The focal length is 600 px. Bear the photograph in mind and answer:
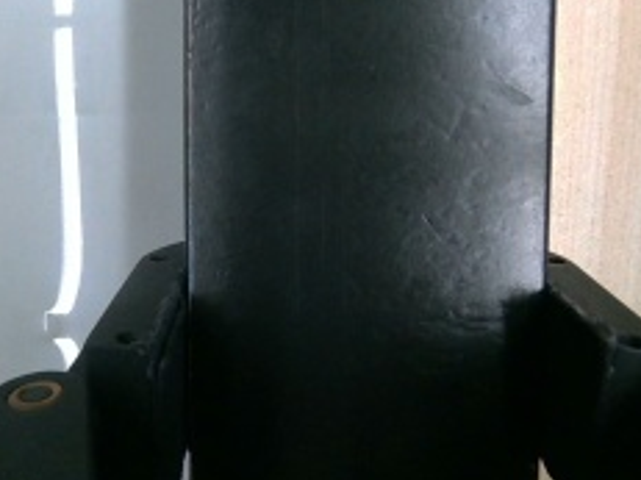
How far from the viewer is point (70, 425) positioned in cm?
6.1

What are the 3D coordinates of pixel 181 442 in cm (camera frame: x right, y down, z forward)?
(-1.9, 2.8, 8.1)

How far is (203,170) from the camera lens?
0.081 m

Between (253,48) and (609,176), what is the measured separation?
10.4cm

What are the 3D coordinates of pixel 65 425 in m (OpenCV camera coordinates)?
(-0.027, 0.019, 0.061)

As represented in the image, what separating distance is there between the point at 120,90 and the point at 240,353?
8.5cm

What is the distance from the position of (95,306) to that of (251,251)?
0.083 metres

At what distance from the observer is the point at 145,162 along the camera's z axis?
143 mm

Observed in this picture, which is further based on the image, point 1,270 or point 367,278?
point 1,270

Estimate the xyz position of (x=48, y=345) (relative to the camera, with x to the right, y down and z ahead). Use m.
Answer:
(-0.069, 0.027, 0.150)

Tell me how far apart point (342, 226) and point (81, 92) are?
0.293ft

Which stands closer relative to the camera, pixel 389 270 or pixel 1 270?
pixel 389 270

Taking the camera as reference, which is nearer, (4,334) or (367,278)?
(367,278)

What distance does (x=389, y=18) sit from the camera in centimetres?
8.0

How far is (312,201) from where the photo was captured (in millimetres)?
81

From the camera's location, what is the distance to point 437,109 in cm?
8.1

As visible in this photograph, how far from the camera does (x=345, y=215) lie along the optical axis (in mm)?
81

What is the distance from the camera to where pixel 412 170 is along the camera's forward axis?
0.267 ft

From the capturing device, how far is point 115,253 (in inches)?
5.77

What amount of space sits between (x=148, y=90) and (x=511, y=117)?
3.55 inches

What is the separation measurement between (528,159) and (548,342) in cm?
2.5
